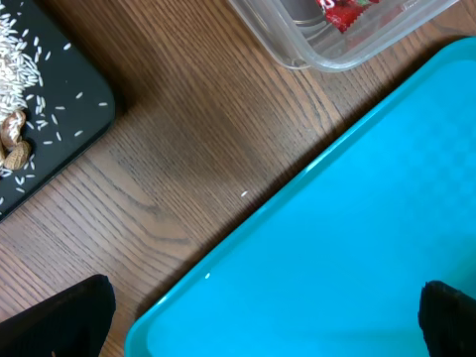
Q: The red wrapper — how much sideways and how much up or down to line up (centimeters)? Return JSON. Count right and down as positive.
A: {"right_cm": 4.7, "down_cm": -7.5}
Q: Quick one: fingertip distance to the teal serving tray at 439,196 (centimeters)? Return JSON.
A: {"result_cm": 23.9}
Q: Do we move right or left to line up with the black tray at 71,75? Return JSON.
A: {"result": "left"}
